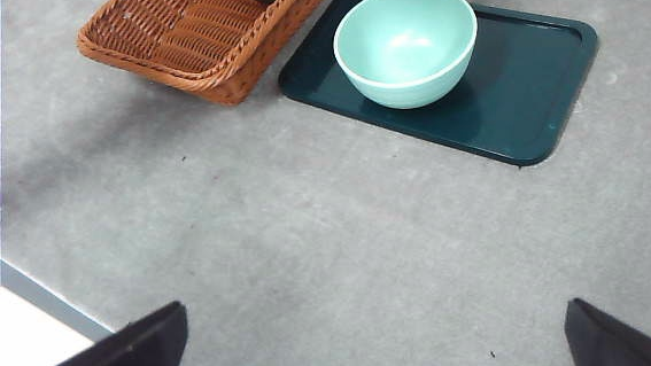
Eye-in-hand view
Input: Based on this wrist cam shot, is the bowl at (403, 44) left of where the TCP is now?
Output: no
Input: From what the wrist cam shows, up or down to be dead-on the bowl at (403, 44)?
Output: up
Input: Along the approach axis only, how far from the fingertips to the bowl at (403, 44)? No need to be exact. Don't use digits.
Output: thirty-nine centimetres
